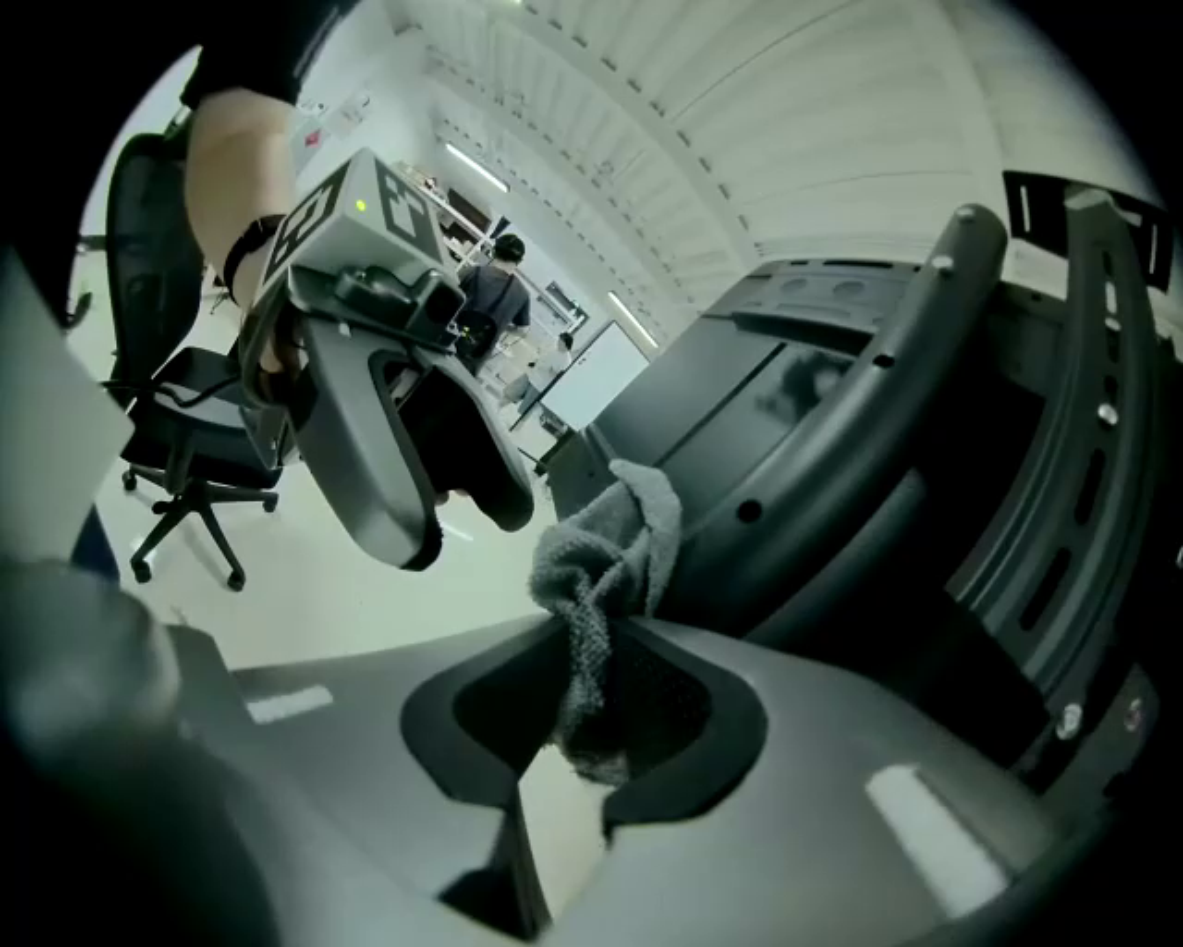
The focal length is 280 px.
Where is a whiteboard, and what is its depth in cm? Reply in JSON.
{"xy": [610, 363], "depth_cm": 221.4}
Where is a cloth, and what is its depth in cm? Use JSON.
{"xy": [605, 563], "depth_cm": 10.9}
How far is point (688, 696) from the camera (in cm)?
6.1
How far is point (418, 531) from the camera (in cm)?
6.9
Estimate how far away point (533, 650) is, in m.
0.077
